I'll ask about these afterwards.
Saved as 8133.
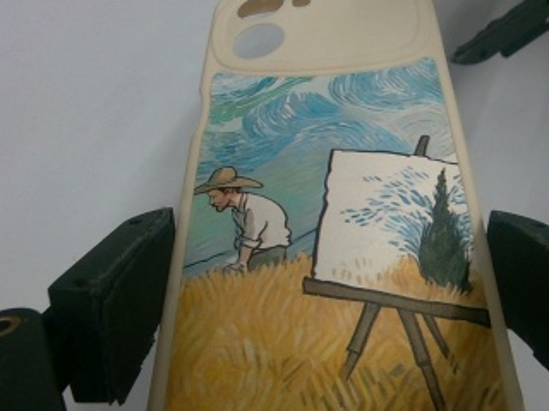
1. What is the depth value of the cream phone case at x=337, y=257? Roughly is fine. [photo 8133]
0.08 meters.
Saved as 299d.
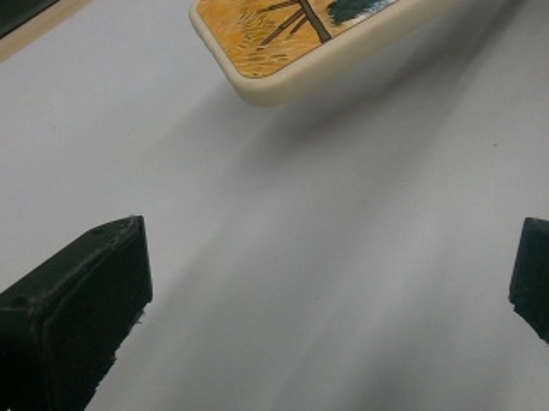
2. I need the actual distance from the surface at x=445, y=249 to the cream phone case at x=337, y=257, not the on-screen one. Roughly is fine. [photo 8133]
0.02 meters.
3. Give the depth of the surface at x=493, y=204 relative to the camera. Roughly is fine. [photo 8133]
0.19 meters.
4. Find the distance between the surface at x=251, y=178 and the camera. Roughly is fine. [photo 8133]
0.09 meters.
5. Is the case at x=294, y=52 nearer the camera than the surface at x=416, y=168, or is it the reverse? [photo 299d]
The case at x=294, y=52.
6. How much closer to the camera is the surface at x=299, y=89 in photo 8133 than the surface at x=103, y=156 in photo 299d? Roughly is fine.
0.13 meters.
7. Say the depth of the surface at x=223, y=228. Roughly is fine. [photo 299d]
0.19 meters.
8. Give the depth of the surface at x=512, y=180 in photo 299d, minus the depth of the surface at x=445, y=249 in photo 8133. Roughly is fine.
0.09 meters.
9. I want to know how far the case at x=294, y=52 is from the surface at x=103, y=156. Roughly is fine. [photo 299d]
0.15 meters.
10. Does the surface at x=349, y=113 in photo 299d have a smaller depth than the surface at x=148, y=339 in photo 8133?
No.
